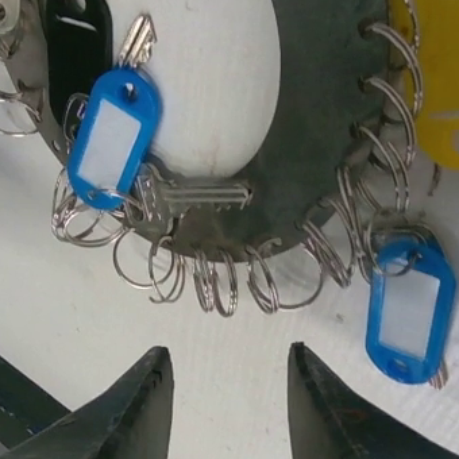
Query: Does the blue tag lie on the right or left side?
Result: Left.
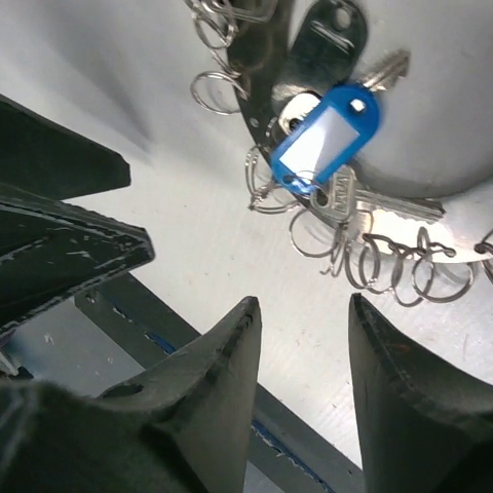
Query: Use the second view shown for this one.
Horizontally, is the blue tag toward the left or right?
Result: Right.
